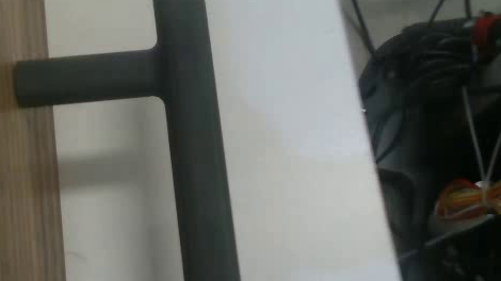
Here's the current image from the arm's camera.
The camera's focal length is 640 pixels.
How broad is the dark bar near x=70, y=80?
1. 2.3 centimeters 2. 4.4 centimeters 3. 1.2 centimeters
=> 3.
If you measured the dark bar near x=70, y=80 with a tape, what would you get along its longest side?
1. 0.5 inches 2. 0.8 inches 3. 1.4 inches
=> 3.
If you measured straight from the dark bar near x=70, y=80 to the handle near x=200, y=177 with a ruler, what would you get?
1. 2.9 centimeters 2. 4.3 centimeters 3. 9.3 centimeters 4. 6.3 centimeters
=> 2.
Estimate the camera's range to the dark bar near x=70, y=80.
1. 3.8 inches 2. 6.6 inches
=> 2.
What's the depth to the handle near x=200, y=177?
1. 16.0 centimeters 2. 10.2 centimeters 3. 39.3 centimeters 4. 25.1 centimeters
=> 1.
